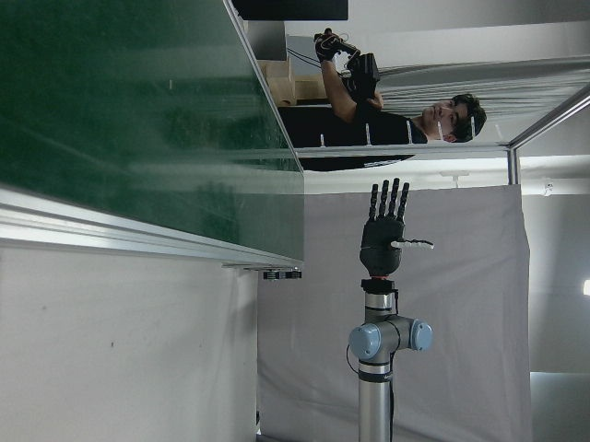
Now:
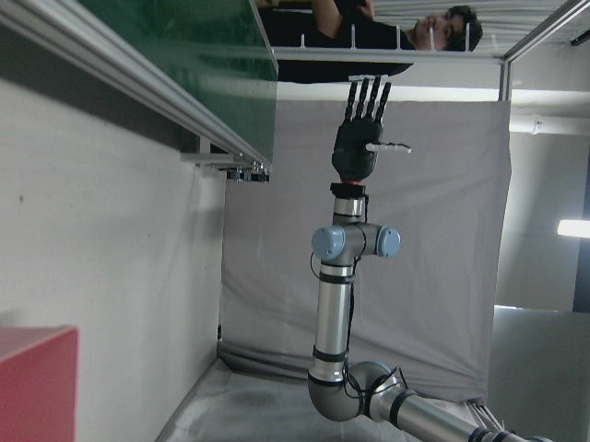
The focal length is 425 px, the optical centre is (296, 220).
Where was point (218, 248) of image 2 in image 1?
[254, 339]
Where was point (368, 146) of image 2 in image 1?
[393, 243]
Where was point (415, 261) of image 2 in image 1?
[446, 343]
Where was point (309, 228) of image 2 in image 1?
[339, 315]
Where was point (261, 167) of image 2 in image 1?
[295, 268]
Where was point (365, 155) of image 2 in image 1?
[391, 251]
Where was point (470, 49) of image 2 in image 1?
[476, 134]
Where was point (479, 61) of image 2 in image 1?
[486, 149]
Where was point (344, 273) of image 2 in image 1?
[382, 371]
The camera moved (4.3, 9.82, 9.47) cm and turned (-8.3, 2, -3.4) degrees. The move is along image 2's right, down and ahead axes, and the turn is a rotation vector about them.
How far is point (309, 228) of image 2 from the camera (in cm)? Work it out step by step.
Match in image 1: (339, 315)
Lens distortion: small
Without the rotation = (339, 315) rotated by (8.3, -2, 3.4) degrees = (320, 254)
Shift in y = 254 - 228 = 26 px
Pixels from centre = 254 - 220 = 34 px
Depth = (focal length × move down - pixels from centre × move ahead) / shift = (425 × 9.82 - 34 × 9.47) / 26 = (4173.5 - 321.98) / 26 = 3851.52 / 26 = 148.1 cm
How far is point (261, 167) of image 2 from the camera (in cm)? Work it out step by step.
Match in image 1: (295, 268)
Lens distortion: small
Without the rotation = (295, 268) rotated by (8.3, -2, 3.4) degrees = (279, 206)
Shift in y = 206 - 167 = 39 px
Pixels from centre = 206 - 220 = -14 px
Depth = (focal length × move down - pixels from centre × move ahead) / shift = (425 × 9.82 - (-14) × 9.47) / 39 = (4173.5 - (-132.58)) / 39 = 4306.08 / 39 = 110.4 cm
